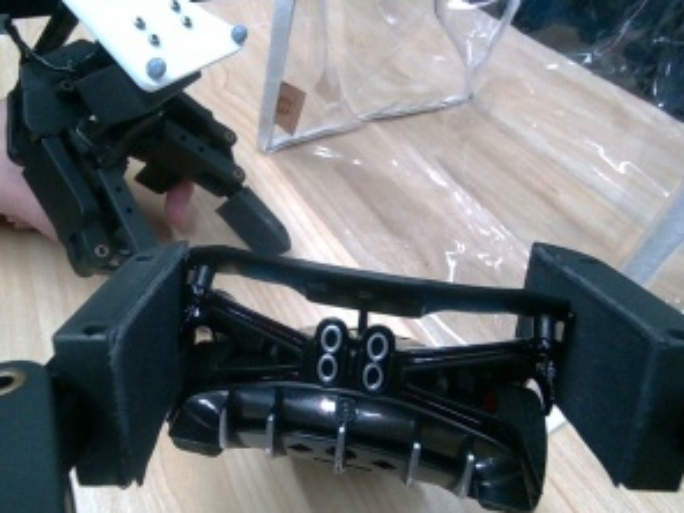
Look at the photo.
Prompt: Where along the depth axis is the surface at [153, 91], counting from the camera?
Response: 18 centimetres

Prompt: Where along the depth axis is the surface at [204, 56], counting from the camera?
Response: 18 centimetres

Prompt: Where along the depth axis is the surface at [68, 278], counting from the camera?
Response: 25 centimetres

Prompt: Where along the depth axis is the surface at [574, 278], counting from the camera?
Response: 9 centimetres

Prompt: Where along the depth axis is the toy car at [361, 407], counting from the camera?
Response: 8 centimetres

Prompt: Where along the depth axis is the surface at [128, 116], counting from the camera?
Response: 19 centimetres

